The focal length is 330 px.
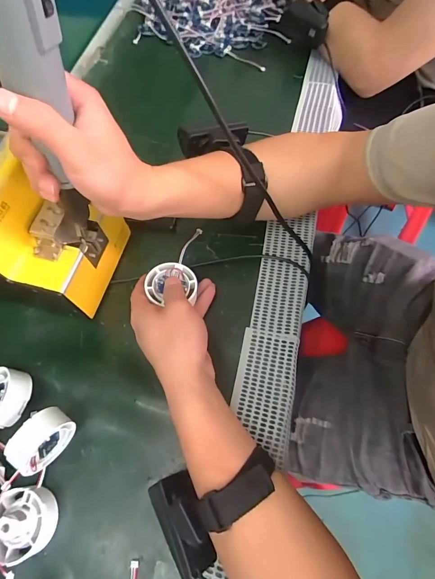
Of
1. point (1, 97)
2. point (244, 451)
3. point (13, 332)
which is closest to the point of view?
point (1, 97)

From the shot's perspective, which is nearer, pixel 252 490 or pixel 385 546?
pixel 252 490

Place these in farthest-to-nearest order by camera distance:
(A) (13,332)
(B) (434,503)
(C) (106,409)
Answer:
(B) (434,503) > (A) (13,332) > (C) (106,409)

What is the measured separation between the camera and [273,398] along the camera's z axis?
33.3cm

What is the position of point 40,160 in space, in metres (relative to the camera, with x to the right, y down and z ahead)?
(-0.127, -0.093, 0.239)

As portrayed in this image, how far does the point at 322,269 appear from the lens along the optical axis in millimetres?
657

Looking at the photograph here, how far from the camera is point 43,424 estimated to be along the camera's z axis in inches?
11.51

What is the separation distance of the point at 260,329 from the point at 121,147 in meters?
0.220

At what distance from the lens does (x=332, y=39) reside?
1.684 ft

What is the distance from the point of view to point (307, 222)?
379 millimetres

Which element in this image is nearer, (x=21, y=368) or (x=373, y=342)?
(x=21, y=368)

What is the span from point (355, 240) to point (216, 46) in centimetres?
42.8

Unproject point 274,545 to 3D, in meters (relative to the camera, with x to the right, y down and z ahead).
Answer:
(0.038, 0.174, 0.226)

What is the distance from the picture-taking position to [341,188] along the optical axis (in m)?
0.347

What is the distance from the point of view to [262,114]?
2.097ft

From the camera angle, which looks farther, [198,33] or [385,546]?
[385,546]

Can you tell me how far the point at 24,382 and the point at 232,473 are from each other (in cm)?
22.2

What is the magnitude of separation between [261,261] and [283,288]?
0.131 feet

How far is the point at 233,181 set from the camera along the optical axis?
0.309 metres

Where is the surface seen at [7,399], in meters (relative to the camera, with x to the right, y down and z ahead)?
(-0.197, 0.104, 0.312)

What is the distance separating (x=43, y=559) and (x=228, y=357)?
0.237 meters

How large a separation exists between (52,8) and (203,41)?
50.5 centimetres

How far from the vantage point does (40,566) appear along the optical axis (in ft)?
0.928
